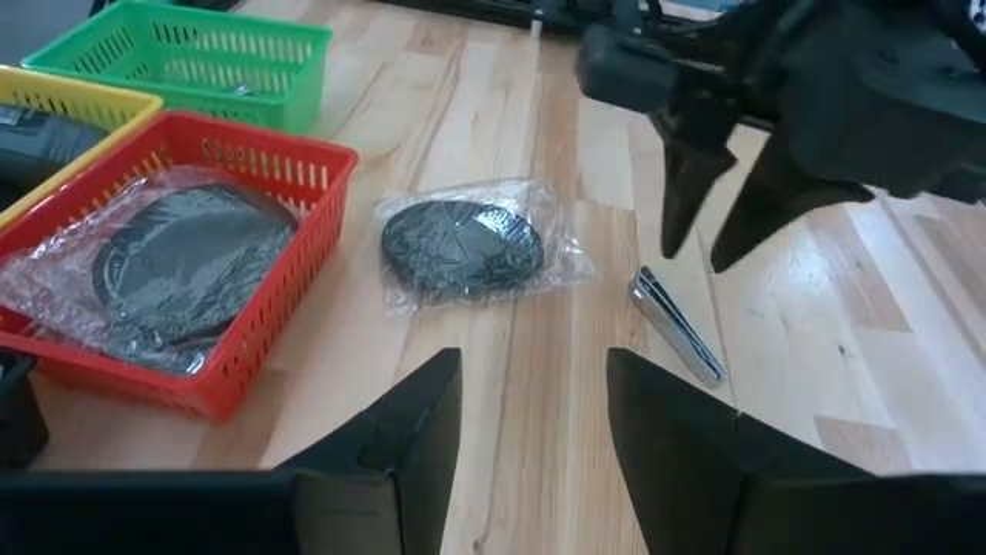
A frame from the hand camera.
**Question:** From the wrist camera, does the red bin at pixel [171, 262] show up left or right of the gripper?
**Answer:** left

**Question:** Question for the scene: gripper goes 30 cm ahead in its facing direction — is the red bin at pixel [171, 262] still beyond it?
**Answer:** no

